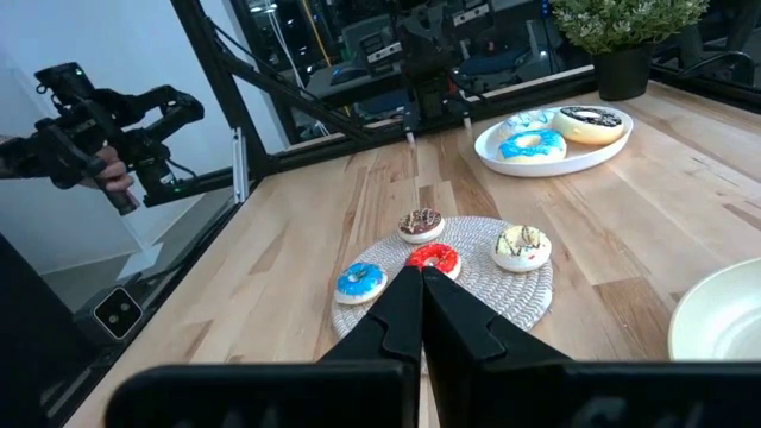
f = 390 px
From the camera's angle, does the blue donut near column 551, row 138 head right if it's pushed away from the red donut near column 434, row 255?
Answer: yes
The white plate near column 585, row 155 would fall on which page of a book spread, left or right, if the image is printed mirrored?
Answer: left
From the camera's view, to sweep the blue donut near column 551, row 138 away from the gripper, do you sweep to the left?
Answer: no
